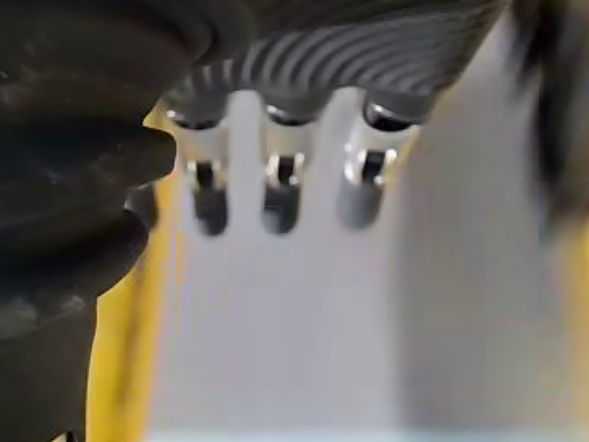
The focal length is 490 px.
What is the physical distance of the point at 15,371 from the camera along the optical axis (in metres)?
0.053

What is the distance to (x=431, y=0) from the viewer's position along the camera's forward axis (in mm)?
80

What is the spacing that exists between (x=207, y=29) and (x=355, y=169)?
0.113 meters

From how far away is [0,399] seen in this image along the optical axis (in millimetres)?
52

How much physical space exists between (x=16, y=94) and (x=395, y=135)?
0.118 metres

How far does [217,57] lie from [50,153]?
28 mm

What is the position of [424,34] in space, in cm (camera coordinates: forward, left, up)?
(8.8, -2.0, 3.0)

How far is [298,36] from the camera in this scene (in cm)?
7.9

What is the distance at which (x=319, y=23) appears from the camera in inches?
3.08

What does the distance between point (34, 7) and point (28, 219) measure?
2.0cm

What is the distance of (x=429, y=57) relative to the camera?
0.093 m

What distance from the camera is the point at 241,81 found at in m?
0.091

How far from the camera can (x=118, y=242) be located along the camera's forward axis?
63mm

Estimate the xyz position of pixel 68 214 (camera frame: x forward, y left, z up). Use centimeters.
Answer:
(5.7, 2.8, 0.1)

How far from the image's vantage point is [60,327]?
2.21 inches

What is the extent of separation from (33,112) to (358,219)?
15.4cm

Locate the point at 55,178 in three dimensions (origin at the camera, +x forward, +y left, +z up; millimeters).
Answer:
(50, 25, 5)
